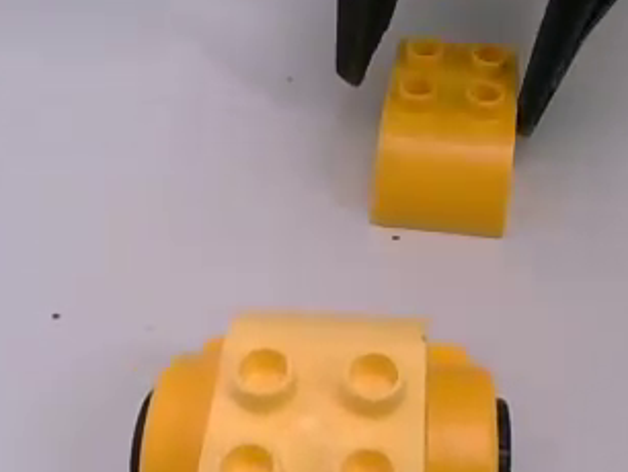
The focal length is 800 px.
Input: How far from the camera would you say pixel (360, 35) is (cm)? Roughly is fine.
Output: Somewhere near 21 centimetres.
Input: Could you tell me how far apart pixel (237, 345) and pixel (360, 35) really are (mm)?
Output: Roughly 107 millimetres in a straight line.
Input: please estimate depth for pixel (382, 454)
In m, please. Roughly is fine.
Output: The camera is 0.11 metres from pixel (382, 454).
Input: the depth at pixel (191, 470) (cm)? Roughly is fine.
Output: I'd estimate 12 centimetres.
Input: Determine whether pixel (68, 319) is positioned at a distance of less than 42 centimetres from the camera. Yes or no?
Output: Yes.
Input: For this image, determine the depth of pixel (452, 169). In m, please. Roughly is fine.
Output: 0.18 metres, roughly.
